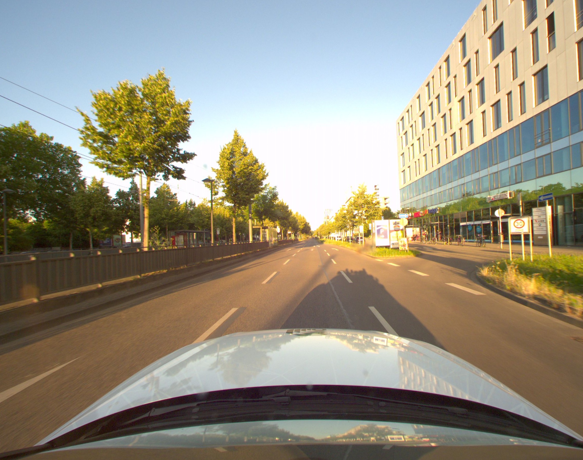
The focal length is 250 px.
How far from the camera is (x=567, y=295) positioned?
452 centimetres

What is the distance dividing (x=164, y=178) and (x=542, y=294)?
12.7m

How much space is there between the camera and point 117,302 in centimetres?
609

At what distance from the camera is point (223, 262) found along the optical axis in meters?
14.0

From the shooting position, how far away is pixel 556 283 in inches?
208

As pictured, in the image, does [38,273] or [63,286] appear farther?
[63,286]

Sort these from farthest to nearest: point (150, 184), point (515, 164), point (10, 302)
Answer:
point (515, 164), point (150, 184), point (10, 302)

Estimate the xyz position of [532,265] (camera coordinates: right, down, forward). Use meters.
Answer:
(8.35, 1.23, 8.08)

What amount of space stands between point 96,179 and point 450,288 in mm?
24980

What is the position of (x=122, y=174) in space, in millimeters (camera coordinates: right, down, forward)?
(-5865, -1905, 8958)

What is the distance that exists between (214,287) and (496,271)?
8290 mm

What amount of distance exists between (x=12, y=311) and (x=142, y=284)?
10.6 ft

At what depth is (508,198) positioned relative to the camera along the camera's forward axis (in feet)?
74.2

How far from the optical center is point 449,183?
32.9 meters

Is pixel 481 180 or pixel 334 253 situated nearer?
pixel 334 253

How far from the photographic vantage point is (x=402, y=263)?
40.8ft

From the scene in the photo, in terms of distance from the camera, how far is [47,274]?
5338 mm

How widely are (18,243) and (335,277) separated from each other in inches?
2292

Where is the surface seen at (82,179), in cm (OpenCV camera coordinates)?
(-2570, -610, 3184)

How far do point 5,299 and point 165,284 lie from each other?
11.9ft

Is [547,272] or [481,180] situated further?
[481,180]

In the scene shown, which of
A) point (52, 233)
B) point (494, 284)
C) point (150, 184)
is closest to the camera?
point (494, 284)

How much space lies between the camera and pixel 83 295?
591 centimetres
